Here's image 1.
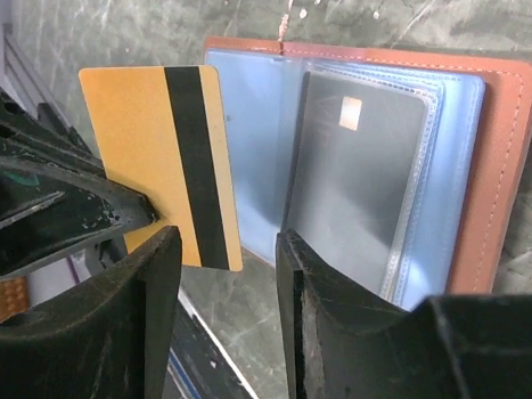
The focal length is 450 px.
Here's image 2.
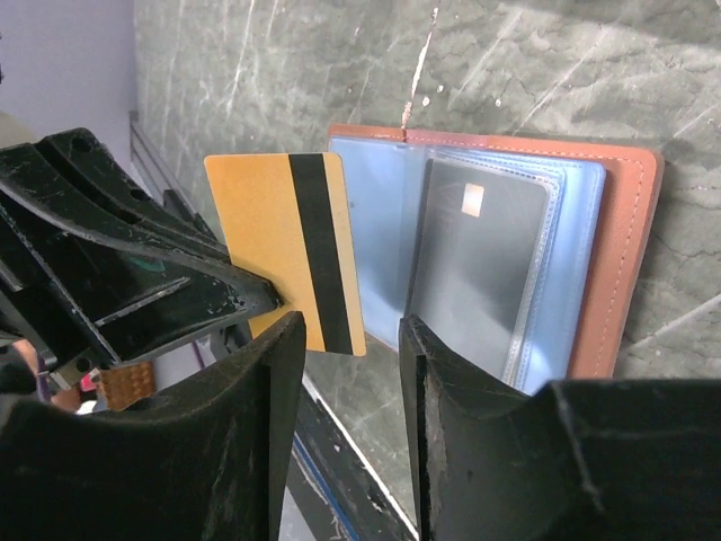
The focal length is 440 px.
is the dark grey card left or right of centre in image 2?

right

